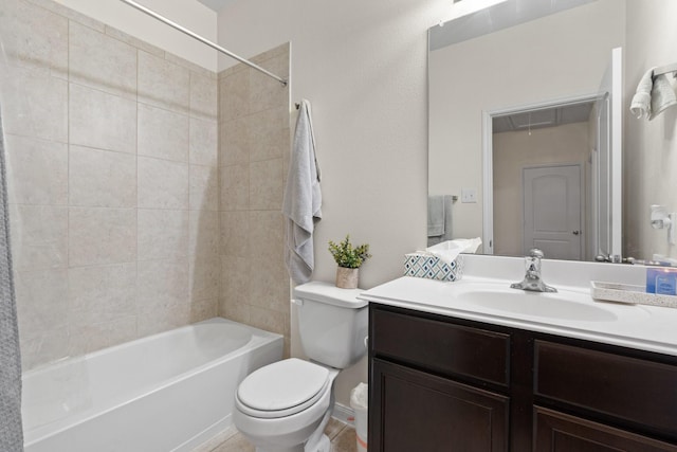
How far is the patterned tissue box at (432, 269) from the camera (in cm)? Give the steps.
Edges: (403, 263), (461, 271)
Actual size ~ 25.1 cm
Size in pixels = sqrt((461 - 403)**2 + (271 - 263)**2) = 59 px
Focal length ~ 320 px
Depth = focal length * actual size / size in pixels = 320 * 25.1 / 59 = 136.1 cm
